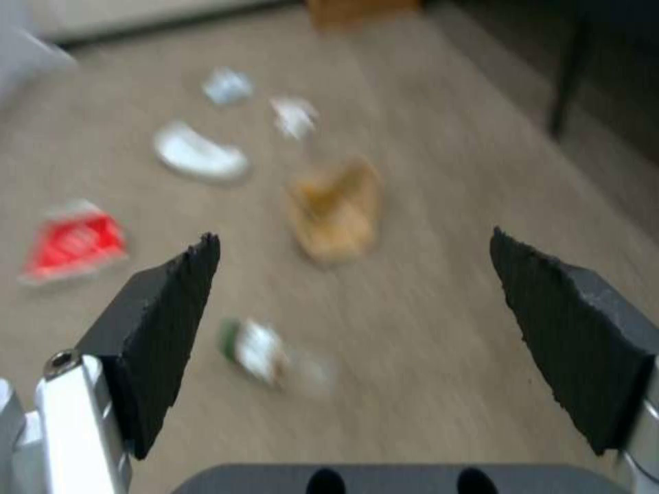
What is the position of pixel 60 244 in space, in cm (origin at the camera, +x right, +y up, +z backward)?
(-50.7, 0.3, -62.2)

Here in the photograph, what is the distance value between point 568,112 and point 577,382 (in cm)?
87.9

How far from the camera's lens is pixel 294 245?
0.620 metres

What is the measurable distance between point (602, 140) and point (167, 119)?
3.553 feet

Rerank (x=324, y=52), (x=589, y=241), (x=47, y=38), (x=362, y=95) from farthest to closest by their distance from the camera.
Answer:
(x=47, y=38) > (x=324, y=52) > (x=362, y=95) > (x=589, y=241)

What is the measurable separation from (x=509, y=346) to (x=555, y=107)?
49.1cm

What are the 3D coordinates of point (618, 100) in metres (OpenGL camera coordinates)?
(0.674, 0.256, -0.775)

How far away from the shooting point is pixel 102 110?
3.405ft

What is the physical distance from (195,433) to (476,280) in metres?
0.446

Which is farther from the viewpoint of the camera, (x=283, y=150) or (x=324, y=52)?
(x=324, y=52)

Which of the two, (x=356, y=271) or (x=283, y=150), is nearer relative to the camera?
(x=356, y=271)

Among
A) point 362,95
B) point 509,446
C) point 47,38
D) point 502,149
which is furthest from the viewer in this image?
point 47,38

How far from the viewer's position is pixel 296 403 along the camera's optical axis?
44.9 centimetres

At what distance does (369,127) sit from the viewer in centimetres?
83.0

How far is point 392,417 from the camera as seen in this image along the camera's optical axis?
0.427 metres

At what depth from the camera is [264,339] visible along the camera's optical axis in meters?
0.448

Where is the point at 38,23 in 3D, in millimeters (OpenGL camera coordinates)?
(-1180, 675, -1344)

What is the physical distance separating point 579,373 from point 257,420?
0.419m

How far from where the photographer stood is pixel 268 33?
1277 mm

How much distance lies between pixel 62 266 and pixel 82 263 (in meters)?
0.034

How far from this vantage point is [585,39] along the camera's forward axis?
656 millimetres

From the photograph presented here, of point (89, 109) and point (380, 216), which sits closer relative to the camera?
point (380, 216)

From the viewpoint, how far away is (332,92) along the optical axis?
3.126 ft
